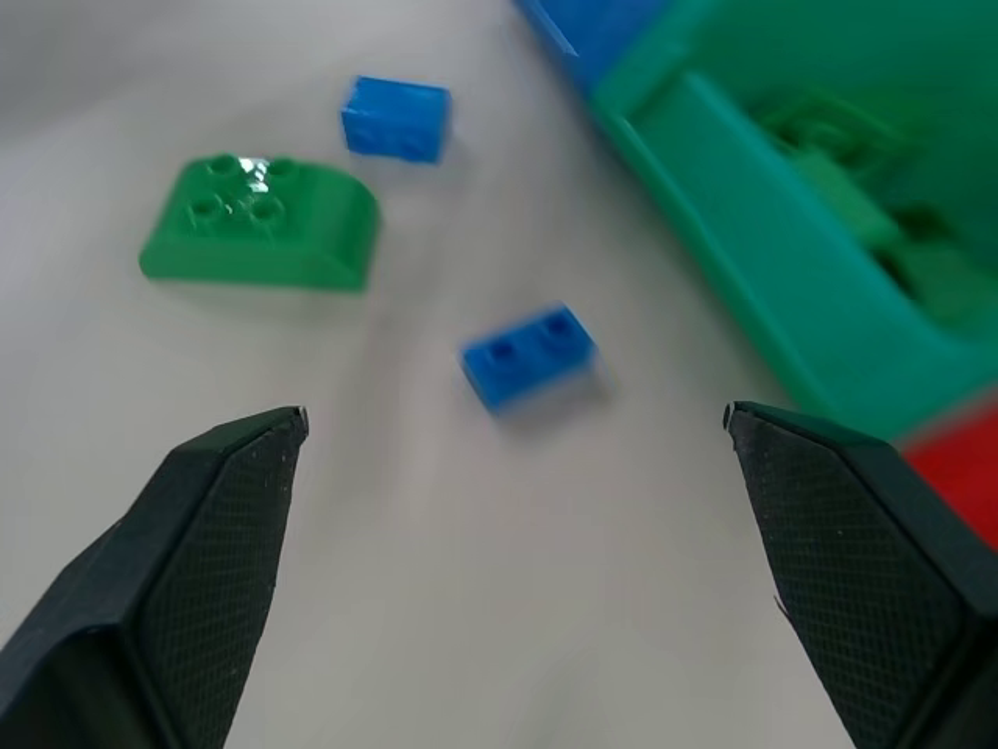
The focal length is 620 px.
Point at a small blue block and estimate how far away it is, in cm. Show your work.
Location: (393, 117)
Endpoints: (343, 112), (446, 127)
Size in pixels = √((446 - 343)² + (127 - 112)²) = 104 px
True size ≈ 3.2 cm
Distance from the camera = focal length × true size / size in pixels = 620 × 3.2 / 104 = 19.1 cm
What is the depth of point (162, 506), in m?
0.07
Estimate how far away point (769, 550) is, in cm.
9.0
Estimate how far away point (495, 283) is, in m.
0.18
